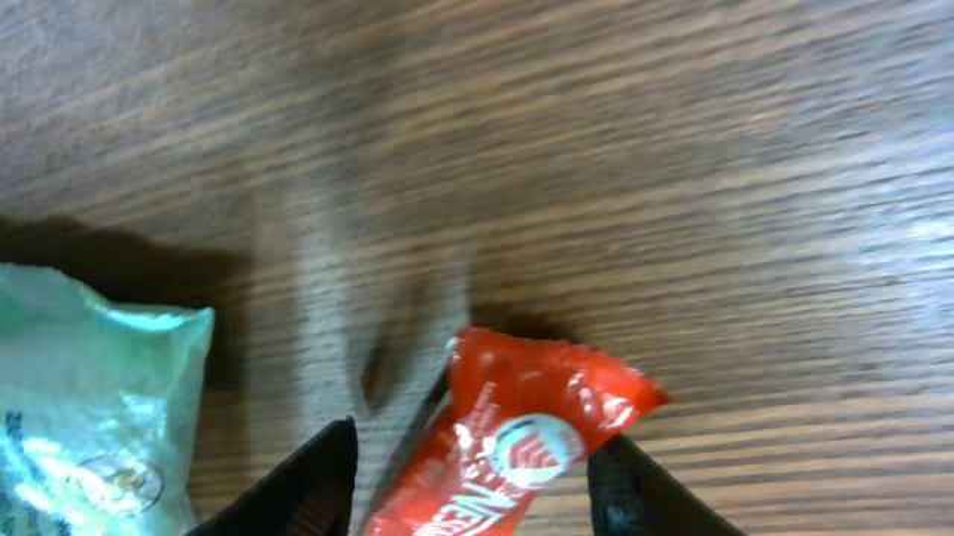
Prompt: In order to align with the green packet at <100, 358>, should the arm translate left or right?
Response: It's left for the green packet at <100, 358>.

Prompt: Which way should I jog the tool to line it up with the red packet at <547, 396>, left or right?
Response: It's right for the red packet at <547, 396>.

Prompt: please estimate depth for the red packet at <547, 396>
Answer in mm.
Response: Looks like 71 millimeters.

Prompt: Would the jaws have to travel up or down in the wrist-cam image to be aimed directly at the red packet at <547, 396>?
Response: Nudge it up.

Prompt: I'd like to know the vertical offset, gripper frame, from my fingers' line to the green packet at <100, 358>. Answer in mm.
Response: Offset is 31 millimeters up.

